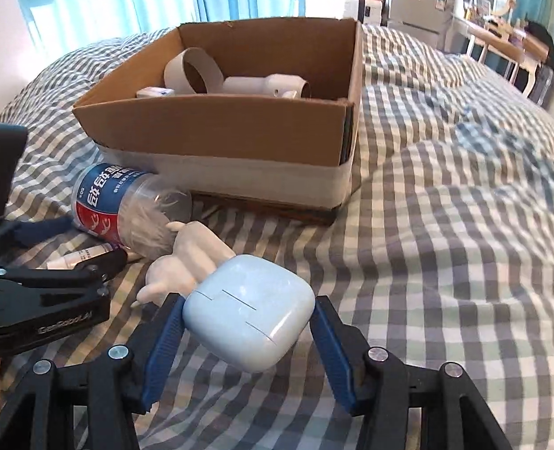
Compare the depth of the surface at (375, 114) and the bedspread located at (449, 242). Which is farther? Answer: the surface at (375, 114)
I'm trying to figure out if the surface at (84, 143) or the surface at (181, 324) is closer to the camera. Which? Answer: the surface at (181, 324)
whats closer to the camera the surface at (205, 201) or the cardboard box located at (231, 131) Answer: the cardboard box located at (231, 131)
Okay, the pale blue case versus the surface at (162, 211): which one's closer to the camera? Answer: the pale blue case
